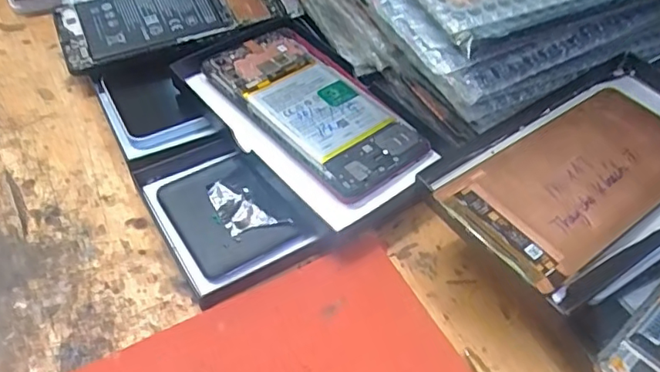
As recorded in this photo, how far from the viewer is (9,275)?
0.310 meters

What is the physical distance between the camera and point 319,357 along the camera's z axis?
288 mm

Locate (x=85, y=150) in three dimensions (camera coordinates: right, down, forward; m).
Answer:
(-0.162, -0.024, 0.374)

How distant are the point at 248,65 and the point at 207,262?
0.146 metres

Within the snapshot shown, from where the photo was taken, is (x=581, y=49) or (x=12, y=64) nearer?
(x=581, y=49)

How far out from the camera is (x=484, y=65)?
300 mm

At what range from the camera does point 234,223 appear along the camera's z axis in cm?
33.3

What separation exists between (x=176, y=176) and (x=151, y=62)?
0.101 meters

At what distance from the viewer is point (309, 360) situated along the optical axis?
0.286m

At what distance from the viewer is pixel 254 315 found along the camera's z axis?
300 millimetres

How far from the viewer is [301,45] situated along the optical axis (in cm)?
40.5

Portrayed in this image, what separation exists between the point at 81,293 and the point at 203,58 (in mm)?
179

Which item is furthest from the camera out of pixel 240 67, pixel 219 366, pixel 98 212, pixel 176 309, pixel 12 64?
pixel 12 64

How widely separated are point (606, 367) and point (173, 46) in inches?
13.26

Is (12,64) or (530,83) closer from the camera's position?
(530,83)

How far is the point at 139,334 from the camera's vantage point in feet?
0.965

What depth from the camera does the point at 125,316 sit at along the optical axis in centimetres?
30.0

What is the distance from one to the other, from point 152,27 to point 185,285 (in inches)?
7.99

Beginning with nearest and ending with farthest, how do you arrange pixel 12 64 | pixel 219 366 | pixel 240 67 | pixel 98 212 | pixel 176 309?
pixel 219 366
pixel 176 309
pixel 98 212
pixel 240 67
pixel 12 64

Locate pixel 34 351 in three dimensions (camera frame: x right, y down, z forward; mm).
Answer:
(-149, 83, 284)

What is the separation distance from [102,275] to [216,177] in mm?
88

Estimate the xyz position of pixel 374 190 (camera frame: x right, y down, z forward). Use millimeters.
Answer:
(27, 3, 339)

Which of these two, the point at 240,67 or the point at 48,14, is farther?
the point at 48,14
